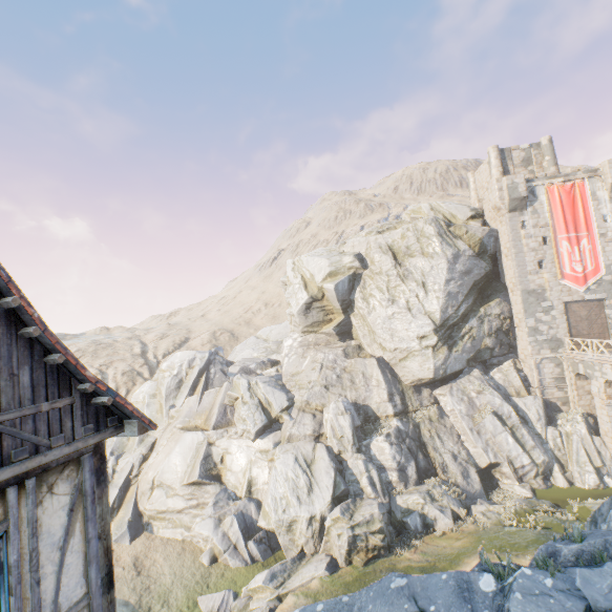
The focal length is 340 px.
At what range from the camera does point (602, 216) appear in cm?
2735

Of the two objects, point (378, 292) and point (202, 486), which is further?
point (378, 292)

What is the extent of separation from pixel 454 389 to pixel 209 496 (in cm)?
2008

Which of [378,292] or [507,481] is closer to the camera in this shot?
[507,481]

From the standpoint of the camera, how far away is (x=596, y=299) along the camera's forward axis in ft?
89.4

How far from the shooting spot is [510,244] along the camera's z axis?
2825 centimetres

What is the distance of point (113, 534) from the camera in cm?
2160

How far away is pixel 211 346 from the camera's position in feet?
157

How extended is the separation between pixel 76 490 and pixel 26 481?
705 mm

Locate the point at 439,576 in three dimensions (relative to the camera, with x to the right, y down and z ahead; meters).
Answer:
(2.07, 4.24, 5.34)

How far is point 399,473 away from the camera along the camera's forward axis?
2307cm

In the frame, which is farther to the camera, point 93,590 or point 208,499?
point 208,499

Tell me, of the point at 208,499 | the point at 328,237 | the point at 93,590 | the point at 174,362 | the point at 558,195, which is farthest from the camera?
the point at 328,237

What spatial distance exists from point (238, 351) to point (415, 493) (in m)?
26.4

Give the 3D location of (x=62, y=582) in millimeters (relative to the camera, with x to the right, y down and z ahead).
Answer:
(-3051, 3454, 4139)

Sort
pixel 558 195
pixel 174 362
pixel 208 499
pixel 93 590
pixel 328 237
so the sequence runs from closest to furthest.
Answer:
pixel 93 590 → pixel 208 499 → pixel 558 195 → pixel 174 362 → pixel 328 237

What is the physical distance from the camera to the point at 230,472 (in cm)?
2442

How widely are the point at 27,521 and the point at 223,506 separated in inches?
851

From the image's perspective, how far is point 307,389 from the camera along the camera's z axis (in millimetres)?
28501

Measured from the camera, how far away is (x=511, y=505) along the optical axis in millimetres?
19785

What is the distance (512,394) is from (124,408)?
98.5ft

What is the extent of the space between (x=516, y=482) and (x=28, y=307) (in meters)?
29.1

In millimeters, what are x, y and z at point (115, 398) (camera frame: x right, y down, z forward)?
(-2668, 1297, 4639)
